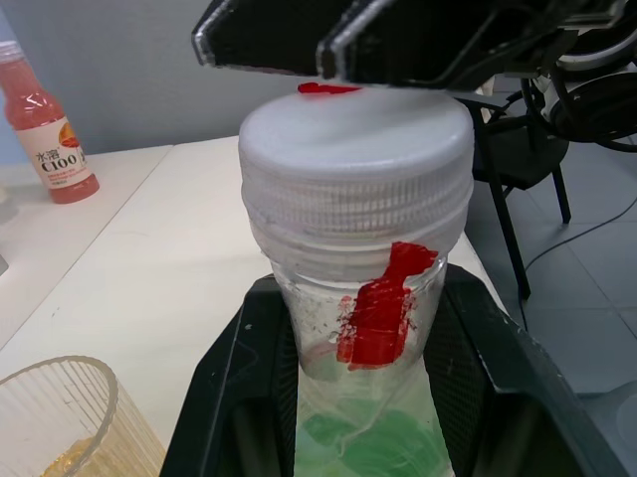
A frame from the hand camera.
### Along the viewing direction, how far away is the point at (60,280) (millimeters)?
approximately 379mm

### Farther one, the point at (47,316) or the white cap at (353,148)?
the point at (47,316)

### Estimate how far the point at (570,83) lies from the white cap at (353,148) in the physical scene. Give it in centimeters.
approximately 27cm

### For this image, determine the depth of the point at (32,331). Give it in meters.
approximately 0.32m

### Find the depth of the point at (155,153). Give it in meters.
approximately 0.64m

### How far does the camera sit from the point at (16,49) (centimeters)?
approximately 45cm

